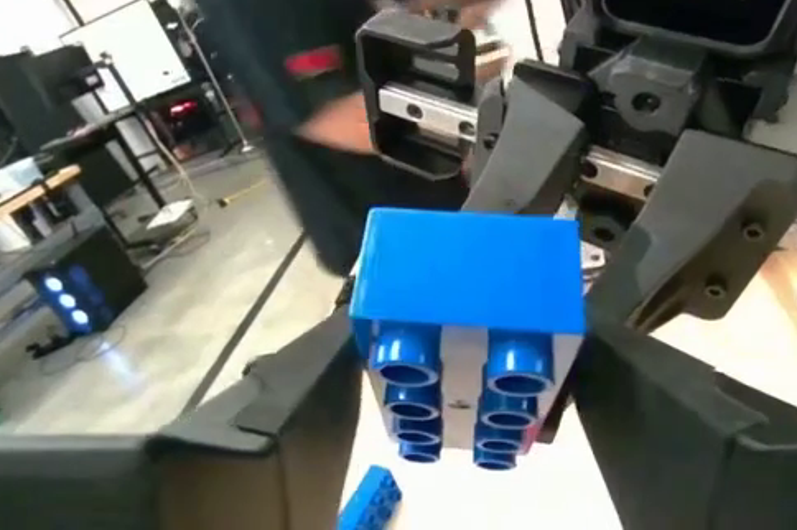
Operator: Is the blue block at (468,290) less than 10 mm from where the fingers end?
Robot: No.
